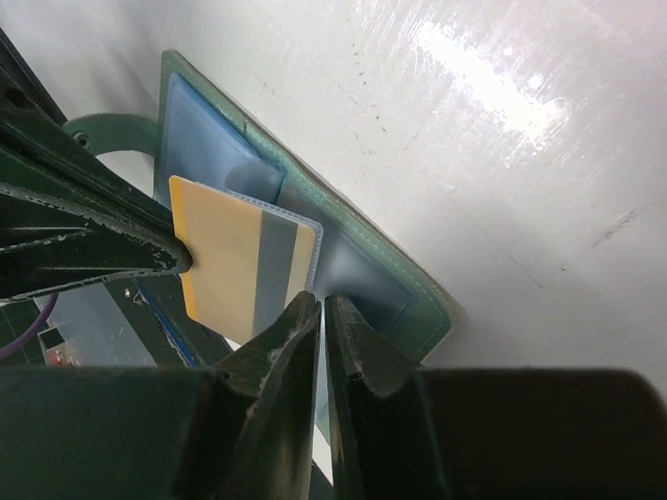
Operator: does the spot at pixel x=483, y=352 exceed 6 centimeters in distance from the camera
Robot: Yes.
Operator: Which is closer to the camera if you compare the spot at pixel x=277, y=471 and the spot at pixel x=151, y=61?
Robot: The spot at pixel x=277, y=471.
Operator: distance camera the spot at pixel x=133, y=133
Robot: Approximately 19.6 centimeters.
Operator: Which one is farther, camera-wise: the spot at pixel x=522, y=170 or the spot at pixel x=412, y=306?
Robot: The spot at pixel x=412, y=306.
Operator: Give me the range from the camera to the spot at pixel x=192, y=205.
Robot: Approximately 14.7 centimeters.
